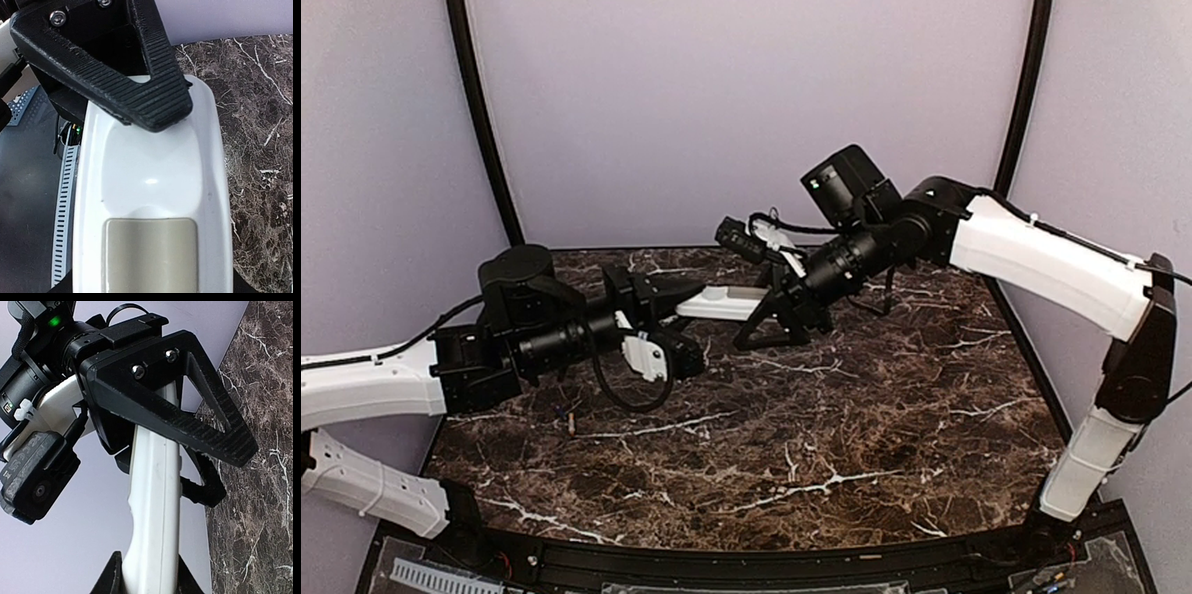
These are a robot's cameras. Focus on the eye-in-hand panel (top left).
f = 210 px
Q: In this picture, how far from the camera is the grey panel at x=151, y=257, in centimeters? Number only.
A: 4.6
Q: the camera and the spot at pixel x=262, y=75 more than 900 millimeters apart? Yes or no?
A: No
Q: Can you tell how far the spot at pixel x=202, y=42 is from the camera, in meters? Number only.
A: 0.552
